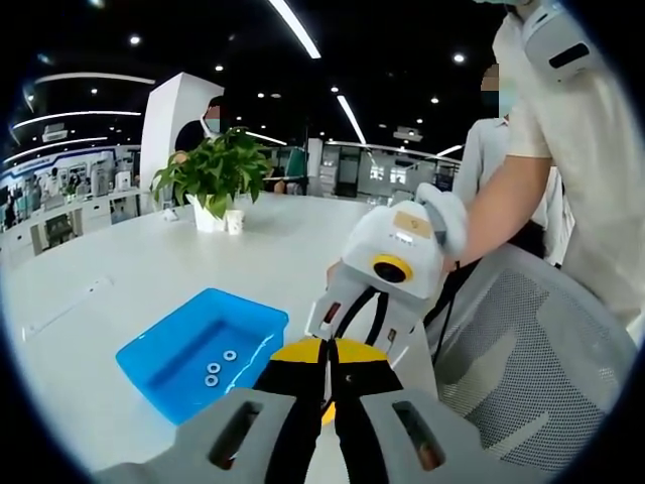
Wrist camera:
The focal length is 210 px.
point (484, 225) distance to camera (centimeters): 19.2
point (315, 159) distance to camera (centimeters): 485.1
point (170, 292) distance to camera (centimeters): 29.0
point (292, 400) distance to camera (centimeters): 5.7
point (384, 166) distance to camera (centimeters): 470.3
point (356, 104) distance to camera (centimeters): 363.1
